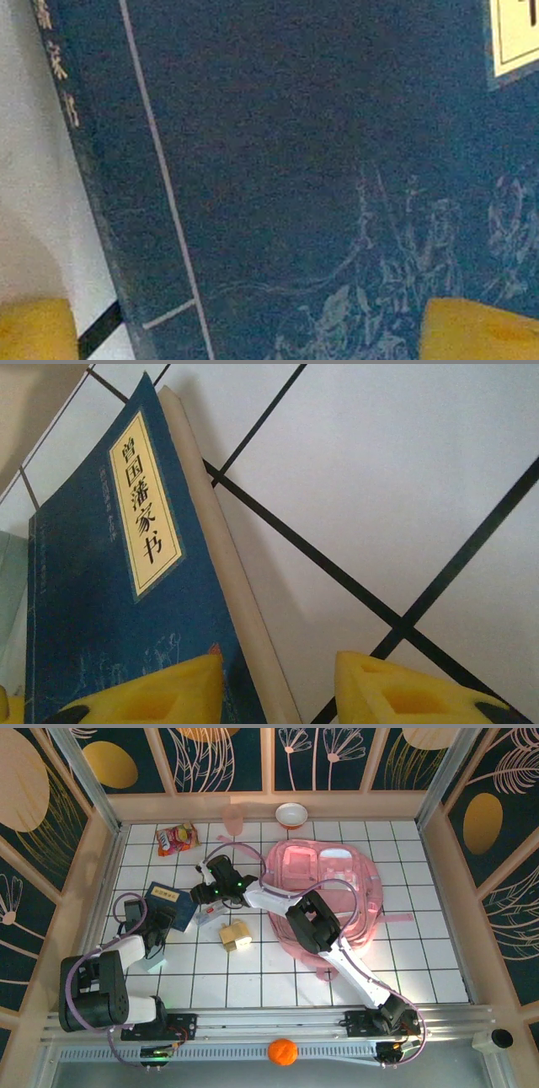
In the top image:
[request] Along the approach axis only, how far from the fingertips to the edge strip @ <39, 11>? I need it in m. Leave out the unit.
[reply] 0.007
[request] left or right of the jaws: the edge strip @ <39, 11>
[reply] left
